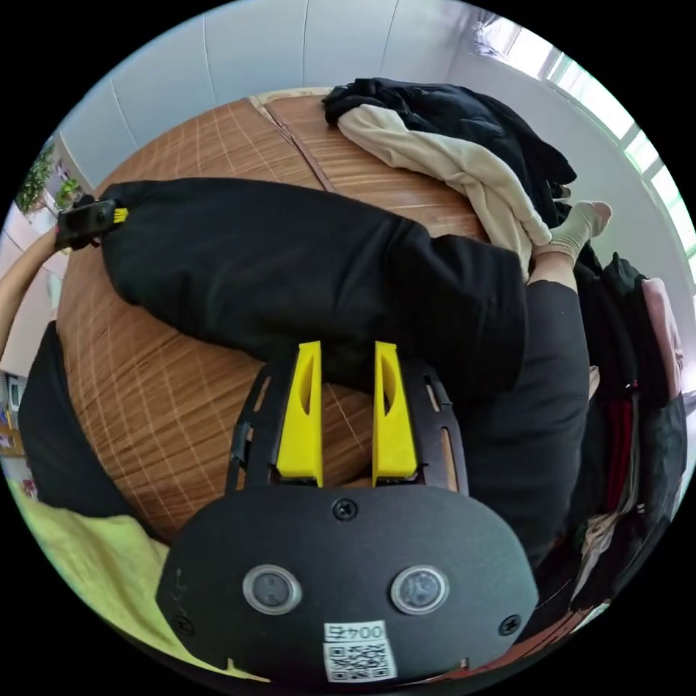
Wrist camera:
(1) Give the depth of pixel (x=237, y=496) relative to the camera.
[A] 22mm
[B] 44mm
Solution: B
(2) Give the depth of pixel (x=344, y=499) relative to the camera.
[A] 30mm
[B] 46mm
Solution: B
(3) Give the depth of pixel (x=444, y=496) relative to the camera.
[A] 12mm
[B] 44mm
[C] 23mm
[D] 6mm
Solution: B
